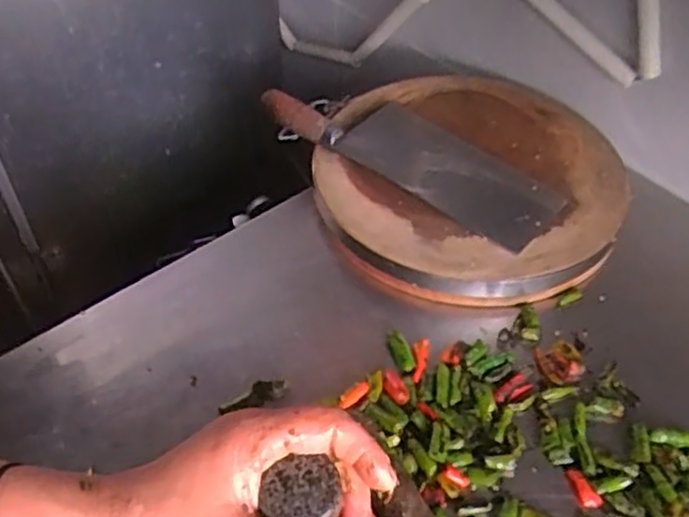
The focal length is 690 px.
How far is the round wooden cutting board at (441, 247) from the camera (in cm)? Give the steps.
Opposite edges: (313, 193), (631, 193)
Physical span ≈ 34.3 cm
Span in pixels = 631 − 313 = 318 px
Distance from the camera = focal length × physical span ÷ span in pixels = 690 × 34.3 ÷ 318 = 74.4 cm
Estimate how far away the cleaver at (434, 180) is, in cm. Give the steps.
Opposite edges: (270, 89), (535, 237)
Physical span ≈ 32.5 cm
Span in pixels = √((535 − 270)² + (237 − 89)²) = 304 px
Distance from the camera = focal length × physical span ÷ span in pixels = 690 × 32.5 ÷ 304 = 73.8 cm
